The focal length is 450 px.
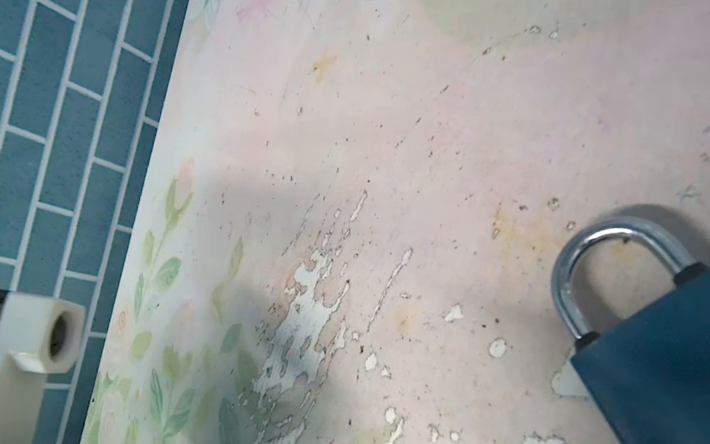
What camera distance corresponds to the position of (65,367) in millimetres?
188

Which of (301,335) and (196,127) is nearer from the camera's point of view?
(301,335)

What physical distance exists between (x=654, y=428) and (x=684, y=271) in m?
0.04

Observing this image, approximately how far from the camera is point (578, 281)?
15.7 centimetres

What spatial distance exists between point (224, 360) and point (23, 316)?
14.8cm

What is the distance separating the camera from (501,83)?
0.667 feet

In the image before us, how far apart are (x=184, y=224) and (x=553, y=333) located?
1.085ft

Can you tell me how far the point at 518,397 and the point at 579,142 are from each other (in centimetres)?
8.8

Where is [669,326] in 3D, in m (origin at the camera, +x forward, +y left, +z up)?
(0.122, -0.083, -0.027)

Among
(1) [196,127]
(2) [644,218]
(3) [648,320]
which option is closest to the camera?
(3) [648,320]

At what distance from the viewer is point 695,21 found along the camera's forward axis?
15.8 cm

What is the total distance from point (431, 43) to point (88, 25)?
1.448 feet

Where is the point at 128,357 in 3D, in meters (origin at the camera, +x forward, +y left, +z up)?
(0.425, 0.223, -0.127)

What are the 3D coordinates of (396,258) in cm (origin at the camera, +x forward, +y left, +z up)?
(21.7, -2.0, -1.8)

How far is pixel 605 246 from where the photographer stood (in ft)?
0.51

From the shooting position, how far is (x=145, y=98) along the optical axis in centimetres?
55.8

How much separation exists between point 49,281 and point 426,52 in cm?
48.0

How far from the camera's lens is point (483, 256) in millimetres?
185

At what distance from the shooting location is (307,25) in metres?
0.33

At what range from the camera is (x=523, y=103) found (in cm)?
19.3

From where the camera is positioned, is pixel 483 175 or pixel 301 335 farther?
pixel 301 335

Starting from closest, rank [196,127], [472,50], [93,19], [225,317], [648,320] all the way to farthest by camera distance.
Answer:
[648,320], [472,50], [225,317], [196,127], [93,19]
